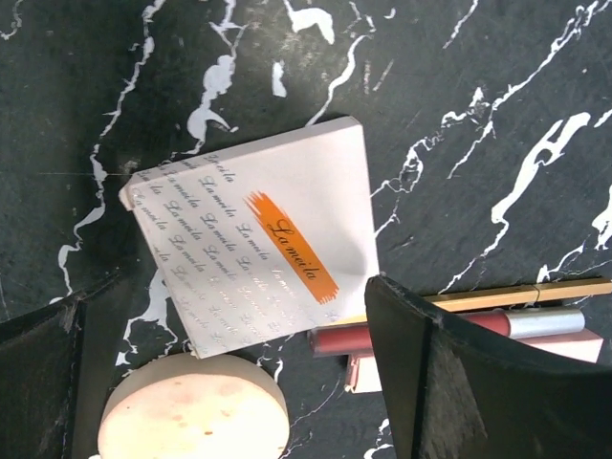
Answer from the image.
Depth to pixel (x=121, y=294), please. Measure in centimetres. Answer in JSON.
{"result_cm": 13.5}

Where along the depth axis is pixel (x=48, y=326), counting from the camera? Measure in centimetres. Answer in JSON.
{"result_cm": 8.8}

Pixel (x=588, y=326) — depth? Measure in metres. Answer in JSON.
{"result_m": 0.231}

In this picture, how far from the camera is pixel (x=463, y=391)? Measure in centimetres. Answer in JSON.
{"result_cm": 8.0}

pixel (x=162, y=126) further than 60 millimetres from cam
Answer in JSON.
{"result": true}

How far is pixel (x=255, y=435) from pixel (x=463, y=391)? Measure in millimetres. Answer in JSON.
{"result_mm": 142}

